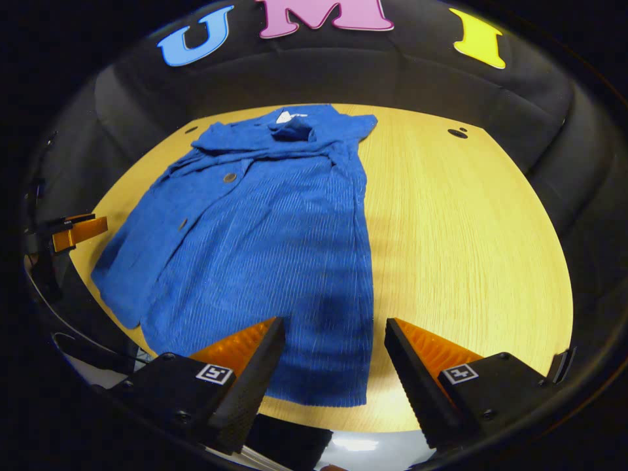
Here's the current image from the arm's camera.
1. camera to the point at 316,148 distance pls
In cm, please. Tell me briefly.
Estimated at 31.3 cm.
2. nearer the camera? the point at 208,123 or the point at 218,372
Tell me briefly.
The point at 218,372 is nearer.
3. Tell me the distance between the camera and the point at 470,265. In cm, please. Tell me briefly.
The point at 470,265 sits about 18.4 cm away.
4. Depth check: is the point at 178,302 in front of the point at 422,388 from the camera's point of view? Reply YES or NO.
NO
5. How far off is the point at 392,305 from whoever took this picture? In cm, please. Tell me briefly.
17.4 cm.
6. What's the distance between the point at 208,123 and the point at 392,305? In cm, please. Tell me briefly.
Close to 80.7 cm.
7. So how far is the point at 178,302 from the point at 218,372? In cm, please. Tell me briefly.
Around 15.4 cm, point to point.
